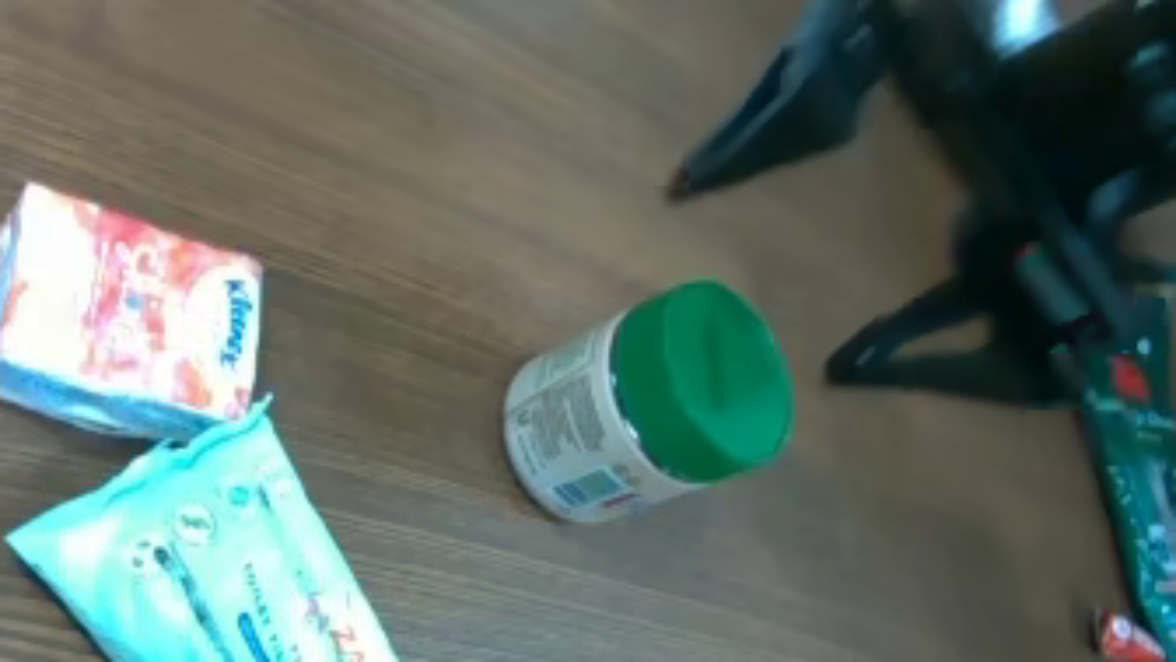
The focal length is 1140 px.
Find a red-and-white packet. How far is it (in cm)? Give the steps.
Position in the image: (120, 313)
Opposite edges: (87, 429), (153, 230)
Size in the image = √((153 - 87)² + (429 - 230)²) = 210 px
True size ≈ 5.8 cm
Distance = focal length · true size / size in the image = 1140 · 5.8 / 210 = 31.5 cm
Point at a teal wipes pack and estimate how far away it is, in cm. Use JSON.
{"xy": [236, 653], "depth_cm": 29.3}
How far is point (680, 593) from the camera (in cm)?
45.4
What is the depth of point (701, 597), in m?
0.461
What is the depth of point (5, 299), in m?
0.290
